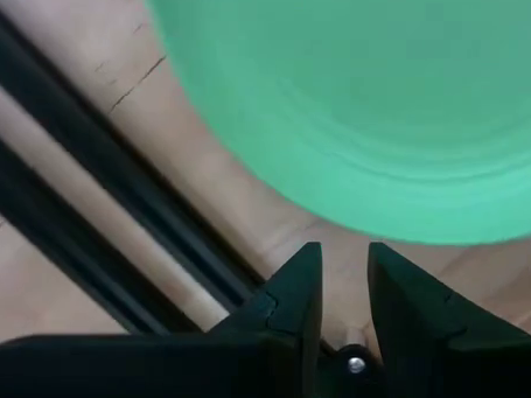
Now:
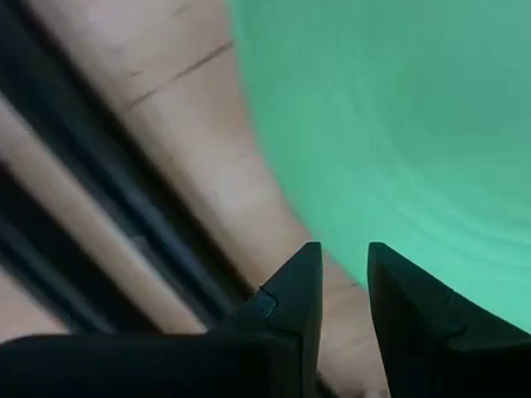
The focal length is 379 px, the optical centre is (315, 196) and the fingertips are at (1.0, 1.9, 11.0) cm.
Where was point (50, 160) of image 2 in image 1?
[67, 158]
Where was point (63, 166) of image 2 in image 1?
[77, 162]
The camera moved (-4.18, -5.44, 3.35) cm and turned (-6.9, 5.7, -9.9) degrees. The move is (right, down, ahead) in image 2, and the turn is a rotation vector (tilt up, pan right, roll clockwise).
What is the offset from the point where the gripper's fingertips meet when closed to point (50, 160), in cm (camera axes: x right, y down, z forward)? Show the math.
In image 1: (67, 158)
Lens distortion: small
Without the rotation = (67, 158) rotated by (6.9, -5.7, 9.9) degrees = (17, 56)
Shift in y = 56 − 160 = -104 px
Pixels from centre = 56 − 196 = -140 px
Depth = (focal length × move down − pixels from centre × move ahead) / shift = (379 × (-5.44) − (-140) × 3.35) / (-104) = (-2061.76 − (-469)) / (-104) = -1592.76 / (-104) = 15.3 cm
Right of the camera = (x − centre x) × depth / focal length = (50 − 315) × 15.3 / 379 = -10.7 cm
Down from the camera = (y − centre y) × depth / focal length = (160 − 196) × 15.3 / 379 = -1.5 cm
From the fingertips = (right, down, depth) − fingertips = (-10.7, -1.5, 15.3) − (1.0, 1.9, 11.0) = (-11.7, -3.4, 4.3) cm
If I closed now, would that point be between the fingertips? no
